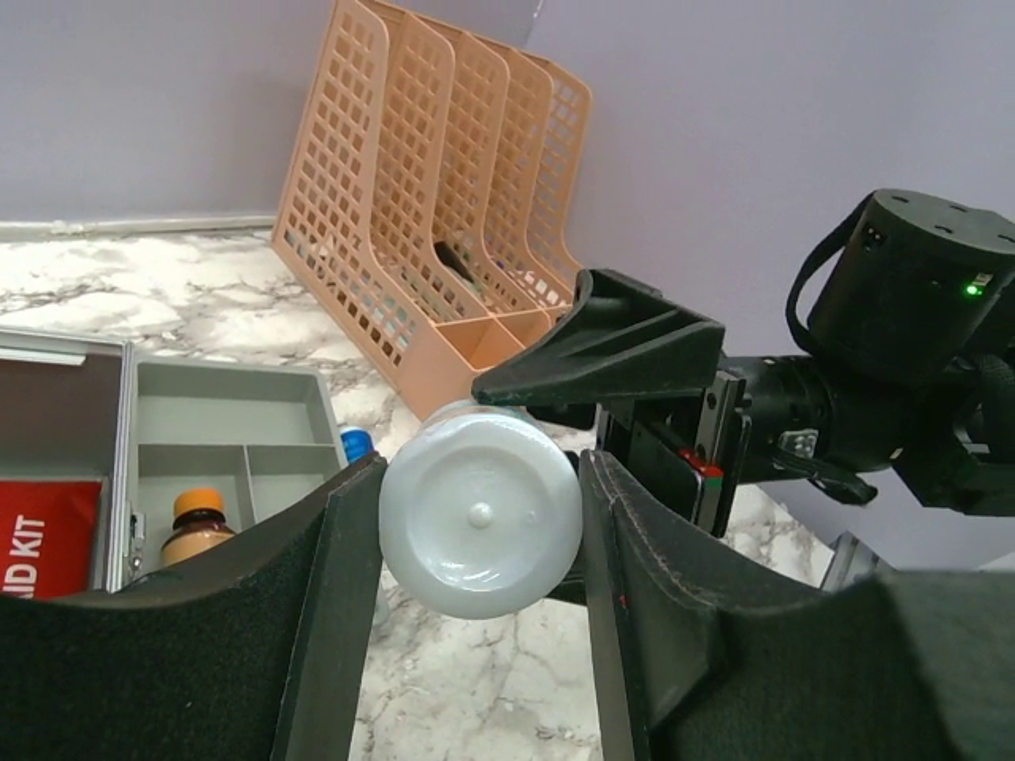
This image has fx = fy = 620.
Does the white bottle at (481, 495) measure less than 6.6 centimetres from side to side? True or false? true
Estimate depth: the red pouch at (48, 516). Maybe 34.0 centimetres.
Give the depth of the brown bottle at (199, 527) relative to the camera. Somewhere near 36.5 centimetres.
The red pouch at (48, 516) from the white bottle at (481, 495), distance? ~33.1 centimetres
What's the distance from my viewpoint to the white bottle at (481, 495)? Roughly 13.0 centimetres from the viewpoint.
